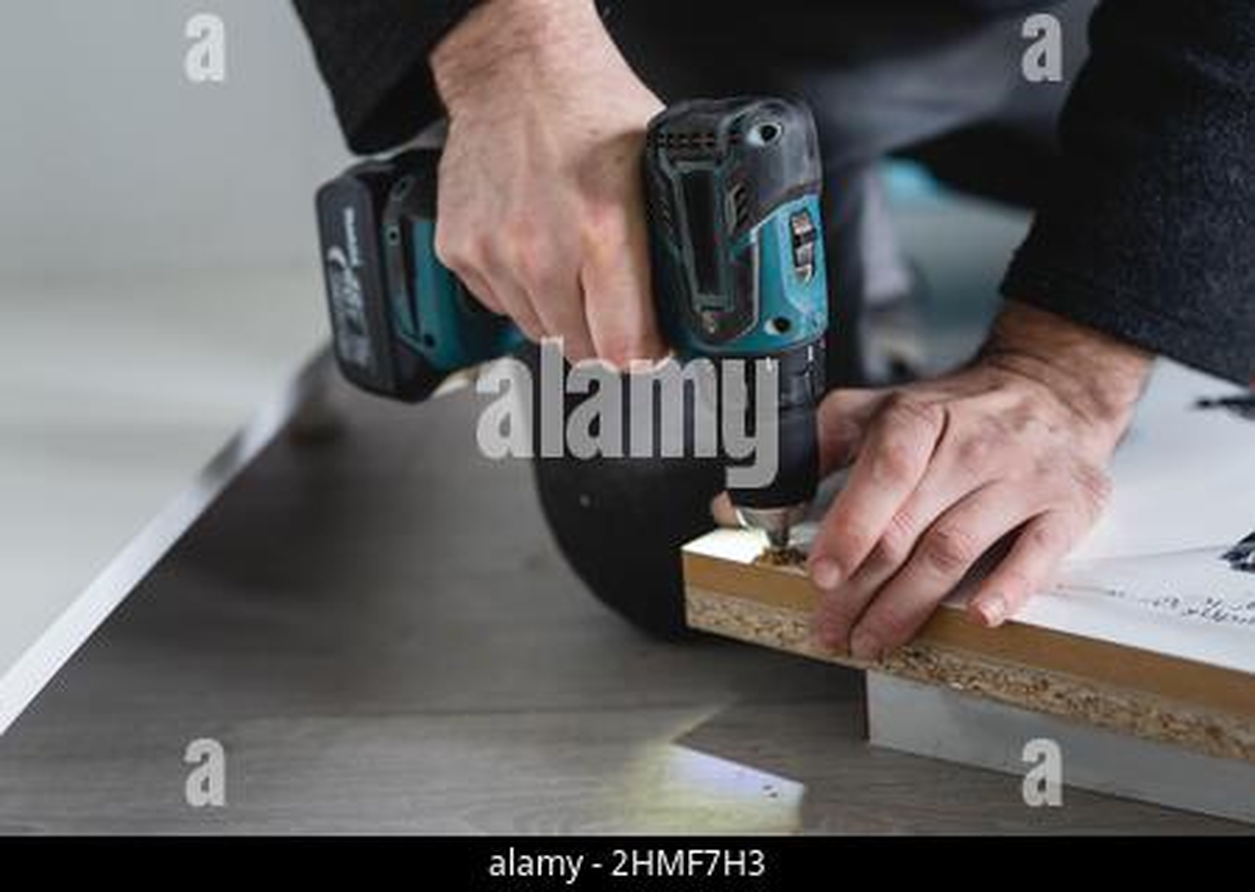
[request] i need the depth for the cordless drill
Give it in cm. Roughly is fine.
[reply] 115 centimetres.
